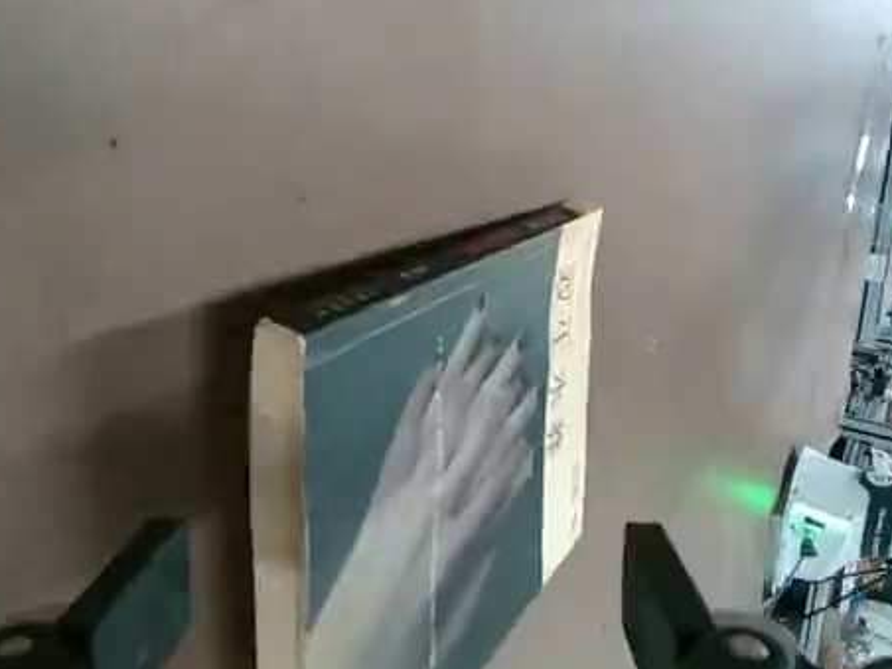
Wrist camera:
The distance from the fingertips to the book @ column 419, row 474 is 6.4 centimeters.
